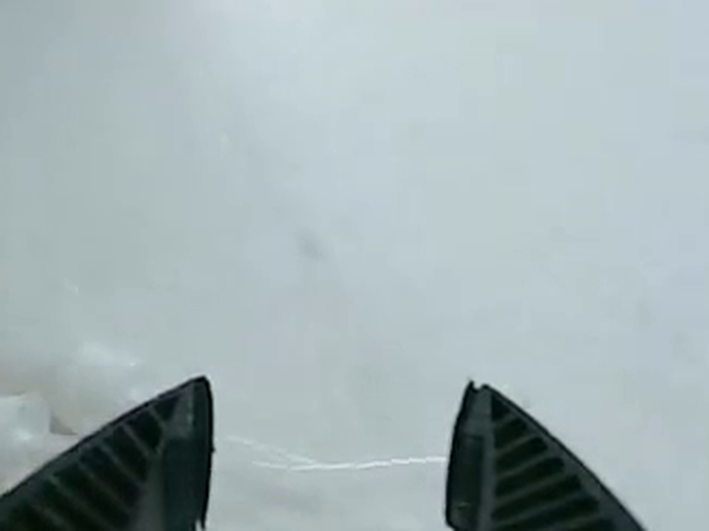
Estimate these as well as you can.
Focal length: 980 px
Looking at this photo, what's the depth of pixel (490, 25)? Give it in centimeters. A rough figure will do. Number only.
39
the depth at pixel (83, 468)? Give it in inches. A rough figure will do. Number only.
4
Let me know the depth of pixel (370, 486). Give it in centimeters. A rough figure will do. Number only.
25
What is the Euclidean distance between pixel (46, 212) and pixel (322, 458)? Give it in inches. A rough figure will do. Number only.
6
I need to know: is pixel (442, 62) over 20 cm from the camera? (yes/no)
Yes.
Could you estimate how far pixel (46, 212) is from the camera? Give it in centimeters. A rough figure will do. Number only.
33
